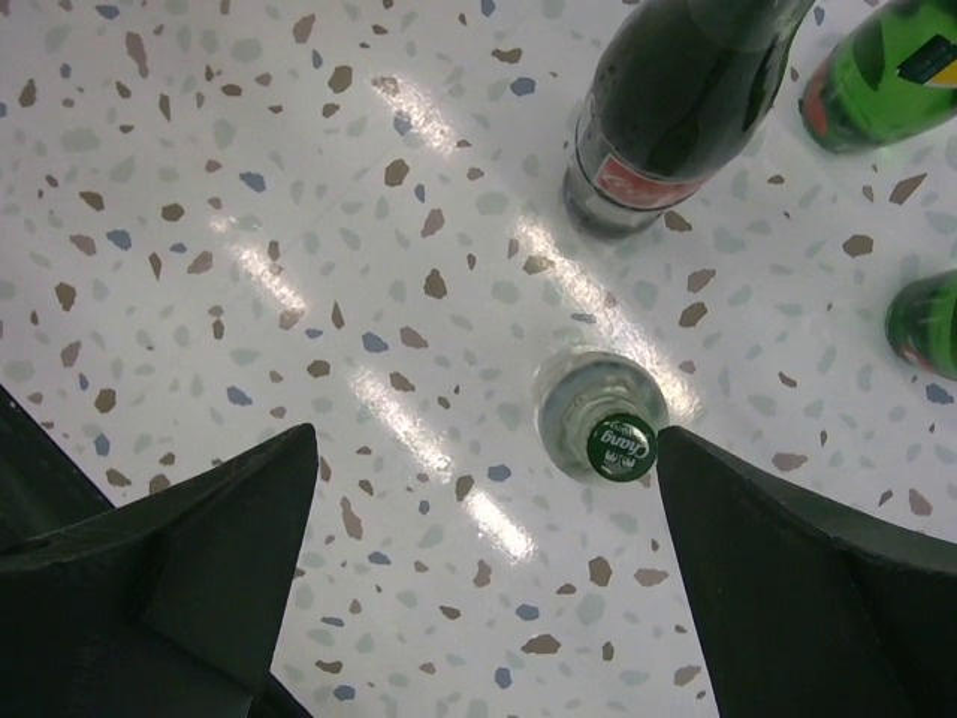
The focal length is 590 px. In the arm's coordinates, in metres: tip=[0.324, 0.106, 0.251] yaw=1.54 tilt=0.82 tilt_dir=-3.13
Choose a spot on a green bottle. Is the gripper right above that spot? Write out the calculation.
Green bottle: pixel (921, 314)
Going straight down, the gripper lands at: (505, 373)
Error right in the picture: about 0.247 m
Error up in the picture: about 0.039 m
Picture right, in the arm's axes = (cos(yaw), sin(yaw)) = (cos(1.54), sin(1.54)) = (0.031, 1.000)
Picture up, in the arm's axes = (-sin(yaw), cos(yaw)) = (-1.000, 0.031)
Move = error right * picture right + error up * picture up = 0.247 * (0.031, 1.000) + 0.039 * (-1.000, 0.031) = (-0.031, 0.248) m
Target = tip + move = (0.324, 0.106) + (-0.031, 0.248) = (0.293, 0.354) m
Distance to move = sqrt((-0.031)^2 + 0.248^2) = 0.250 m
Lined up (within 0.02 m)? 0.250 >= 0.02, so no
